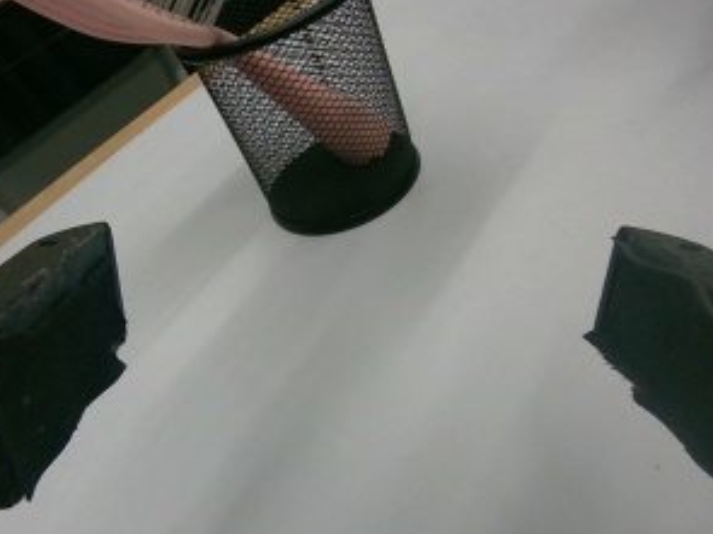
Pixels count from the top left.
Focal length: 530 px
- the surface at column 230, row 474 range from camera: 18 cm
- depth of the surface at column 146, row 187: 37 cm
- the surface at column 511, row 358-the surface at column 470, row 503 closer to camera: The surface at column 470, row 503
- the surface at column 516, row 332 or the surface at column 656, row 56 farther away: The surface at column 656, row 56
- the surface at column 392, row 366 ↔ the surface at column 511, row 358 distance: 4 cm
